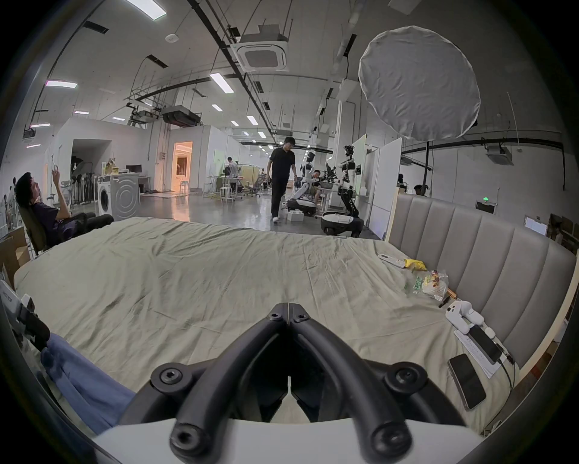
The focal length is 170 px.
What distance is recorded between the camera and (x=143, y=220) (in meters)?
0.915

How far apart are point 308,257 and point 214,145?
7.401 metres

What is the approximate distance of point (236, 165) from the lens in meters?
5.833

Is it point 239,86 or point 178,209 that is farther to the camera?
point 239,86

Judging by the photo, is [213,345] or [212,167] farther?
[212,167]

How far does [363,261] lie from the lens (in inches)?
28.96

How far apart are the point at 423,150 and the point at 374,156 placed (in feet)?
18.609

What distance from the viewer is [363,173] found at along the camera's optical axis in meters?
3.656

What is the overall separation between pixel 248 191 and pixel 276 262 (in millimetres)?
6358

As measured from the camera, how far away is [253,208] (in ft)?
15.148

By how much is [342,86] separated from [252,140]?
15.897 ft

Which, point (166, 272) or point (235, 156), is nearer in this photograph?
point (166, 272)

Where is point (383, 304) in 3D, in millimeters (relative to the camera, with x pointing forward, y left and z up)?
(439, -285, -219)

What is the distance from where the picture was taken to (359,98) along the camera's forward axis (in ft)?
15.436

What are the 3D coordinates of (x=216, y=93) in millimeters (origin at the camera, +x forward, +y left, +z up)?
(4993, 2976, 5588)

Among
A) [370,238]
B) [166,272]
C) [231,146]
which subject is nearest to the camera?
[166,272]

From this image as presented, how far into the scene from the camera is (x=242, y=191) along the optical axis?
6.443 m

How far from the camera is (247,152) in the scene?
6762 mm

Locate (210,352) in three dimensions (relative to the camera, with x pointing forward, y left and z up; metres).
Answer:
(0.249, 0.149, -0.227)

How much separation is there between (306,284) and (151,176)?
306.18 inches

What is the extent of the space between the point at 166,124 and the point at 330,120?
7.067 m

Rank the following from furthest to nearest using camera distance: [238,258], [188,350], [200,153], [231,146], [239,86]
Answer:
[231,146] → [200,153] → [239,86] → [238,258] → [188,350]

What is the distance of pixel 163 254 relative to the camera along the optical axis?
0.555 meters
